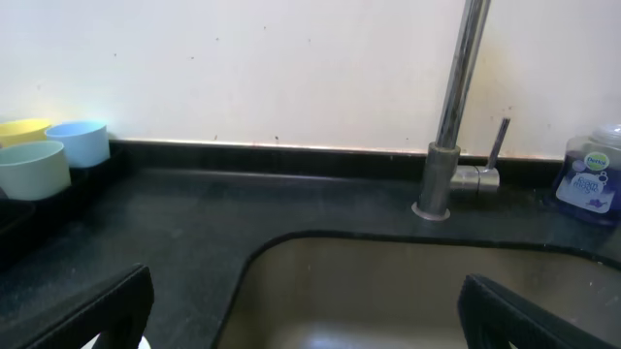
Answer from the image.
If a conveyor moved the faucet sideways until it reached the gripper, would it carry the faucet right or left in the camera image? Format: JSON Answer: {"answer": "left"}
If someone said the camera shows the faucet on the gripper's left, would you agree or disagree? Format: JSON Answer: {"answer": "disagree"}
